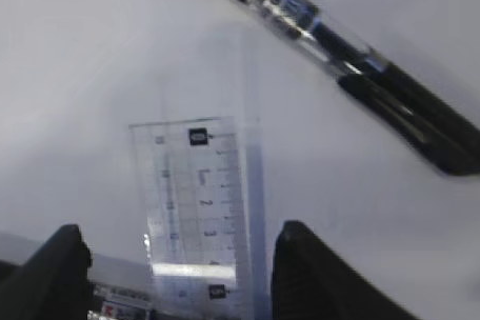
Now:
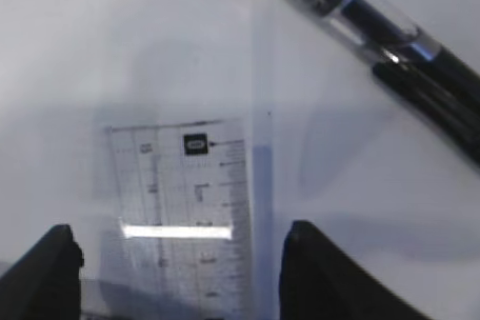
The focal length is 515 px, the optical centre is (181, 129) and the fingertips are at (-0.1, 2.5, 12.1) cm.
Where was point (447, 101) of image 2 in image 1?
[398, 105]
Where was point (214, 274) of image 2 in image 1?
[215, 245]
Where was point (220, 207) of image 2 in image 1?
[219, 188]
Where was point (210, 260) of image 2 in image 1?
[211, 233]
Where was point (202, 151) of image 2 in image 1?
[203, 142]
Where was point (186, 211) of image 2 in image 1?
[192, 192]
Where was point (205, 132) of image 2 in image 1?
[205, 126]
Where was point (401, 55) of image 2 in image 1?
[358, 68]
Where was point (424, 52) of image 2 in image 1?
[376, 65]
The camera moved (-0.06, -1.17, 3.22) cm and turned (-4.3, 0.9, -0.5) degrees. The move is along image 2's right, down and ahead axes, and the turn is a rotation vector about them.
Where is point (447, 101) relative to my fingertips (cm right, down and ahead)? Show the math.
Same point in image 1: (398, 105)
Lens distortion: small
Corrected for the turn = (398, 105) rotated by (4.3, -0.9, 0.5) degrees = (390, 68)
Disparity in x = 390 − 447 = -57 px
Pixels from centre = 390 − 181 = 209 px
Depth = (focal length × move right − pixels from centre × move ahead) ÷ disparity = (515 × (-0.06) − 209 × 3.22) ÷ (-57) = (-30.9 − 672.98) ÷ (-57) = -703.88 ÷ (-57) = 12.3 cm
Right of the camera = (x − centre x) × depth ÷ focal length = (447 − 181) × 12.3 ÷ 515 = 6.4 cm
Down from the camera = (y − centre y) × depth ÷ focal length = (101 − 129) × 12.3 ÷ 515 = -0.7 cm
Offset = (right, down, depth) − fingertips = (6.4, -0.7, 12.3) − (-0.1, 2.5, 12.1) = (6.5, -3.2, 0.2) cm
Would the fingertips close on that exact spot? no
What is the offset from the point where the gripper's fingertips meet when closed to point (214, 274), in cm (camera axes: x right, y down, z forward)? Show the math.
Same point in image 1: (215, 245)
Lens distortion: small
Corrected for the turn = (215, 245) rotated by (4.3, -0.9, 0.5) degrees = (206, 205)
Disparity in y = 205 − 274 = -69 px
Pixels from centre = 205 − 129 = 76 px
Depth = (focal length × move down − pixels from centre × move ahead) ÷ disparity = (515 × (-1.17) − 76 × 3.22) ÷ (-69) = (-602.55 − 244.72) ÷ (-69) = -847.27 ÷ (-69) = 12.3 cm
Right of the camera = (x − centre x) × depth ÷ focal length = (214 − 181) × 12.3 ÷ 515 = 0.8 cm
Down from the camera = (y − centre y) × depth ÷ focal length = (274 − 129) × 12.3 ÷ 515 = 3.5 cm
Offset = (right, down, depth) − fingertips = (0.8, 3.5, 12.3) − (-0.1, 2.5, 12.1) = (0.9, 1.0, 0.2) cm
Would the fingertips close on that exact spot? yes
